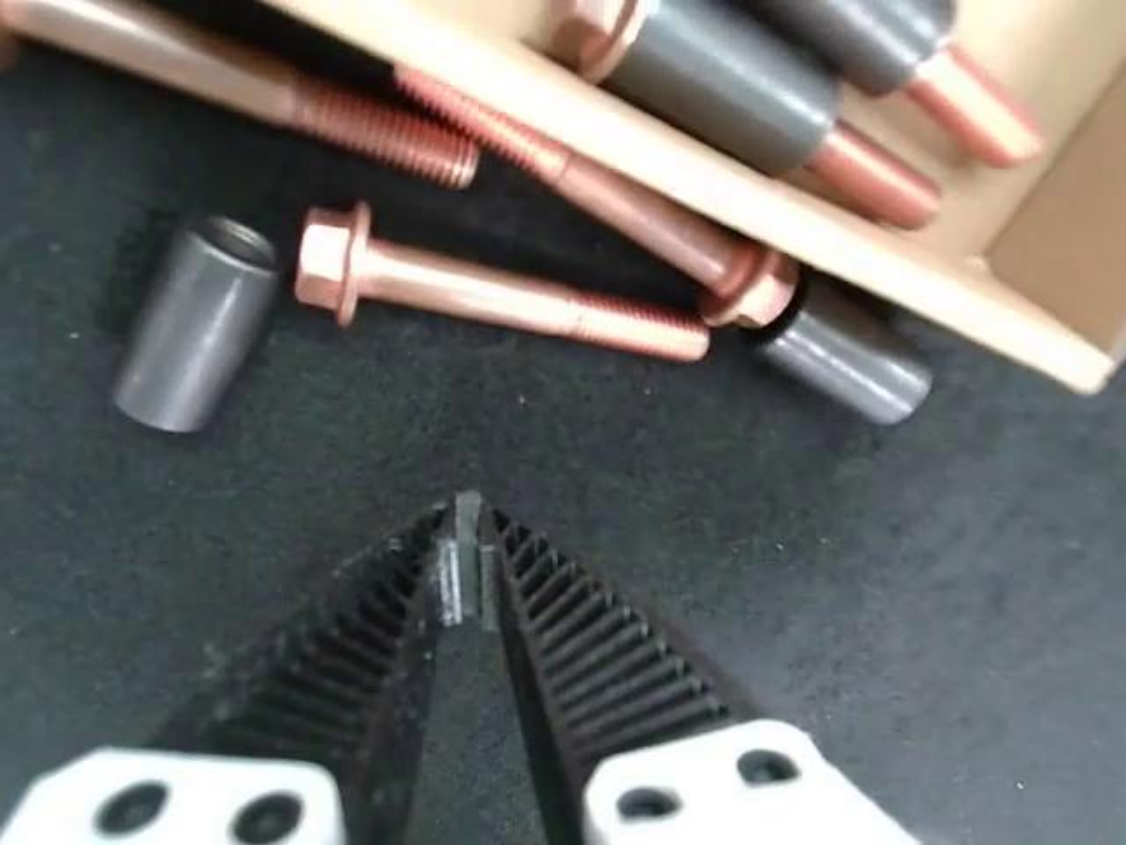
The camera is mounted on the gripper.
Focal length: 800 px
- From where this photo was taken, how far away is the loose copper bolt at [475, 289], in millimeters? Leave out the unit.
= 133
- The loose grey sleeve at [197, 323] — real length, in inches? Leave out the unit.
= 1.4
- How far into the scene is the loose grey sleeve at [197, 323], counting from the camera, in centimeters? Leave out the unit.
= 12.2
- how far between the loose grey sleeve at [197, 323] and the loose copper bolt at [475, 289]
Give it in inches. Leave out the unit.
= 1.7
